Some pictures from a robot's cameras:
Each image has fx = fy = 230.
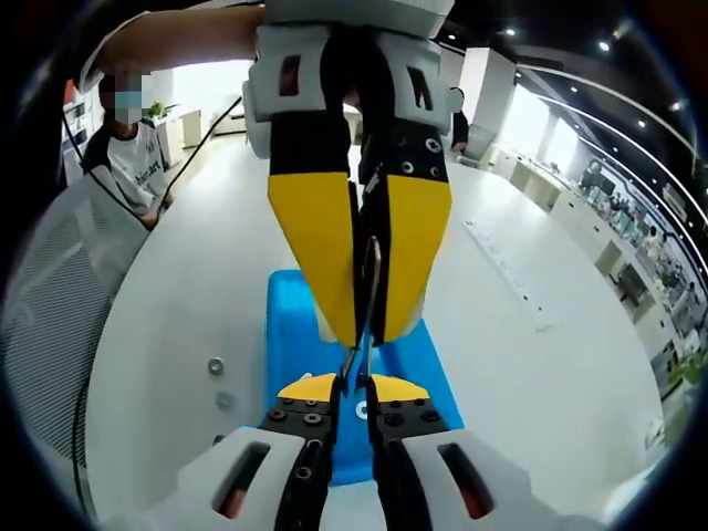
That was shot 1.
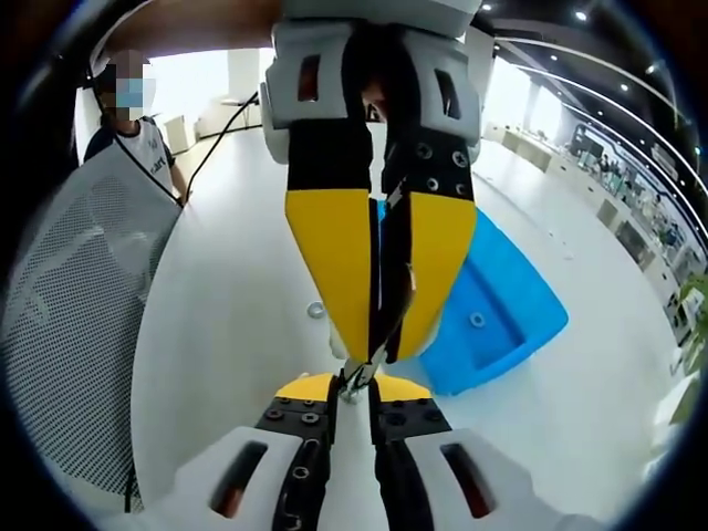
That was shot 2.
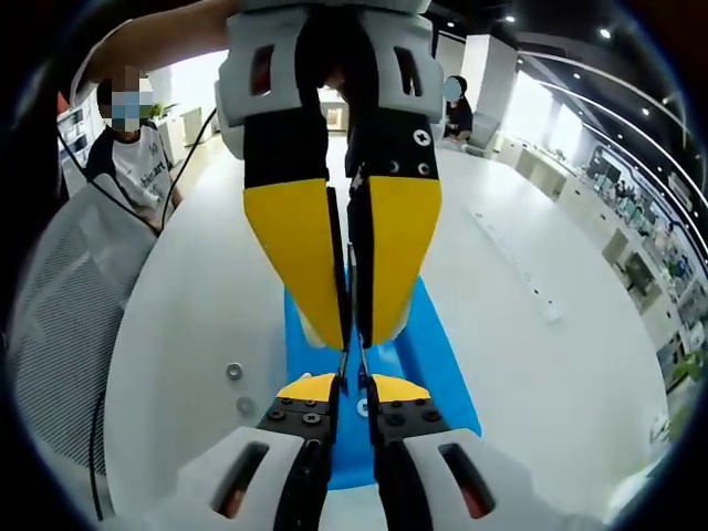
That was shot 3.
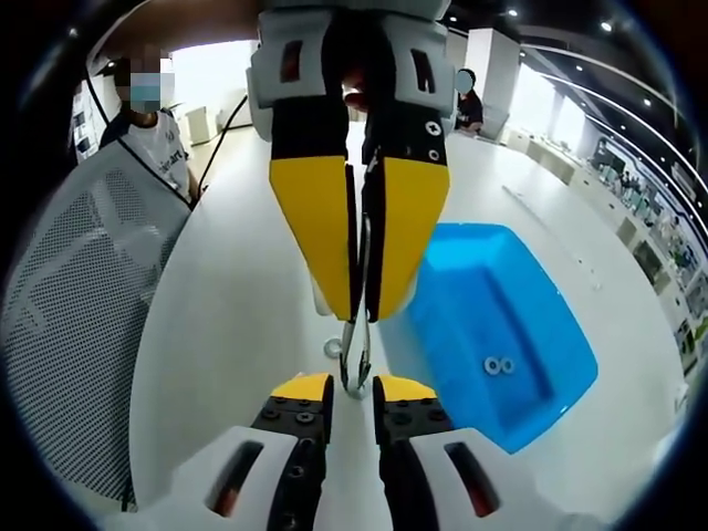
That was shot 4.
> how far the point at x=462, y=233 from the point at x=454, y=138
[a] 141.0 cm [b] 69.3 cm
[b] 69.3 cm
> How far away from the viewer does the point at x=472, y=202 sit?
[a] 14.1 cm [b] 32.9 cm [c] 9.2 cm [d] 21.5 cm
[b] 32.9 cm
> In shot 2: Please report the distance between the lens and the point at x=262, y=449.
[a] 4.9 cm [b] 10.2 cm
[a] 4.9 cm
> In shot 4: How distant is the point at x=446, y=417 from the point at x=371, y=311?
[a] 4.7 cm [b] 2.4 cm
[a] 4.7 cm
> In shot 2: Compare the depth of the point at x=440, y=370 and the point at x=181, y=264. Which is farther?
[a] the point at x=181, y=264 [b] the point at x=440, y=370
[a] the point at x=181, y=264
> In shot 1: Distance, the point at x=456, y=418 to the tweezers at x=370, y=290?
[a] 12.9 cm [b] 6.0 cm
[a] 12.9 cm
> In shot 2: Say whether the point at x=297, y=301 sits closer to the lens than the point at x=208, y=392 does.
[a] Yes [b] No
[b] No
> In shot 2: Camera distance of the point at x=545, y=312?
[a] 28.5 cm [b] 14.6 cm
[b] 14.6 cm
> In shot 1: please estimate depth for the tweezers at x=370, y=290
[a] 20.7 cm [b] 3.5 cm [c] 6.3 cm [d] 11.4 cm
[c] 6.3 cm
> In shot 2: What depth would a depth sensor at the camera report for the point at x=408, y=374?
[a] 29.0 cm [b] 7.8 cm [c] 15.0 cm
[c] 15.0 cm
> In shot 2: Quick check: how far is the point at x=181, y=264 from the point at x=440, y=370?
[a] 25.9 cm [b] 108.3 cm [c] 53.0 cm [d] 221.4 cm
[a] 25.9 cm
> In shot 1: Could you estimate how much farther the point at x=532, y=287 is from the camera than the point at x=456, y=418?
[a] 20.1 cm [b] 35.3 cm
[a] 20.1 cm
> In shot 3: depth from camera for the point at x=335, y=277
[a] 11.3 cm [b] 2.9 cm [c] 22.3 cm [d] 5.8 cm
[d] 5.8 cm
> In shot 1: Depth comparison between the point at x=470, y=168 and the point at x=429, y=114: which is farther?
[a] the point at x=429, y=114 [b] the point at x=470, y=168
[b] the point at x=470, y=168
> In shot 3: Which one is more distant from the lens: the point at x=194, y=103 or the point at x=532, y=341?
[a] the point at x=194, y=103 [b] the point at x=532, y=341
[a] the point at x=194, y=103
